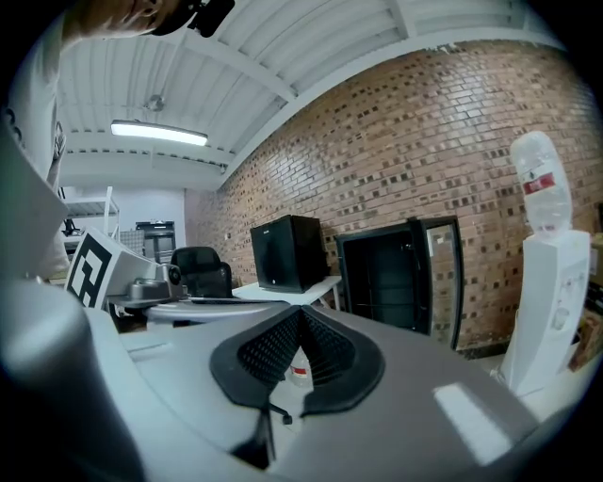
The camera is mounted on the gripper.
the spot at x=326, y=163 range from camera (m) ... 1.067
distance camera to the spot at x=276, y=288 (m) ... 0.881
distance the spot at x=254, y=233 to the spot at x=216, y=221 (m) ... 2.246
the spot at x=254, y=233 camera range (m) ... 0.985
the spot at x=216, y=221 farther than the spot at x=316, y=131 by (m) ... 1.584
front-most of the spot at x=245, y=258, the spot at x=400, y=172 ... spot at x=400, y=172
